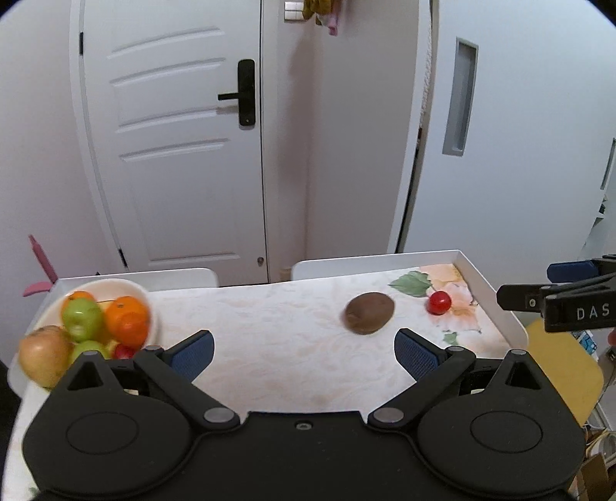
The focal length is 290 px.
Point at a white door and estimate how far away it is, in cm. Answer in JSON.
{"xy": [173, 154], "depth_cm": 105.3}
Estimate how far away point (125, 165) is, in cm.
102.5
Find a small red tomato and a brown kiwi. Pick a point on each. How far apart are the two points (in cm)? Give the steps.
Small red tomato: at (438, 303), depth ≈ 35.6 cm
Brown kiwi: at (369, 312), depth ≈ 32.6 cm
Difference in the image plane ≈ 10.6 cm
Depth difference = 35.6 - 32.6 = 3.0 cm
Total distance = sqrt(difference in the image plane^2 + depth difference^2) = sqrt(10.6^2 + 3.0^2) = 11.0 cm
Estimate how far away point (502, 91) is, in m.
0.335
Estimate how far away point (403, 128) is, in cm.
38.5
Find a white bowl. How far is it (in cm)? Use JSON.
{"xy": [148, 305], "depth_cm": 31.8}
